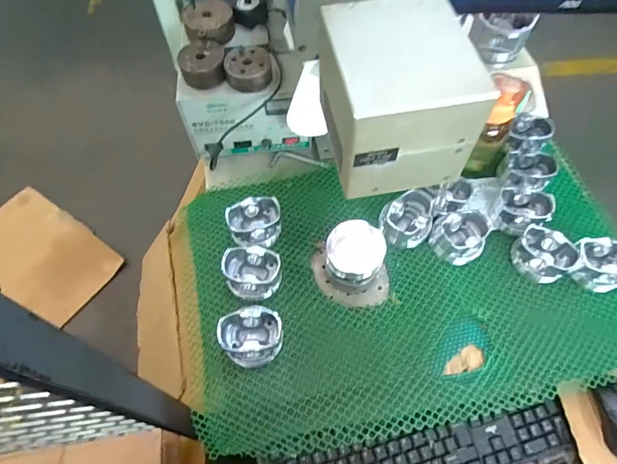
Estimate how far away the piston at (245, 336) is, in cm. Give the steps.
Endpoints: (216, 336), (283, 336)
Actual size ≈ 9.2 cm
Apparent size = 283 - 216 = 67 px
Focal length ≈ 420 px
Depth = focal length · actual size / apparent size = 420 · 9.2 / 67 = 57.7 cm
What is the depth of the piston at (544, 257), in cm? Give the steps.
Endpoints: (525, 229), (569, 271)
Actual size ≈ 9.4 cm
Apparent size = √((569 - 525)² + (271 - 229)²) = 61 px
Depth = focal length · actual size / apparent size = 420 · 9.4 / 61 = 64.7 cm
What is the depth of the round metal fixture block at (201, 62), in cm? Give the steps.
Endpoints: (201, 40), (201, 90)
Actual size ≈ 7.8 cm
Apparent size = 90 - 40 = 50 px
Depth = focal length · actual size / apparent size = 420 · 7.8 / 50 = 65.5 cm
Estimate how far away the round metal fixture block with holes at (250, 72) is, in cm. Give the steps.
Endpoints: (224, 68), (272, 68)
Actual size ≈ 7.5 cm
Apparent size = 272 - 224 = 48 px
Depth = focal length · actual size / apparent size = 420 · 7.5 / 48 = 65.6 cm
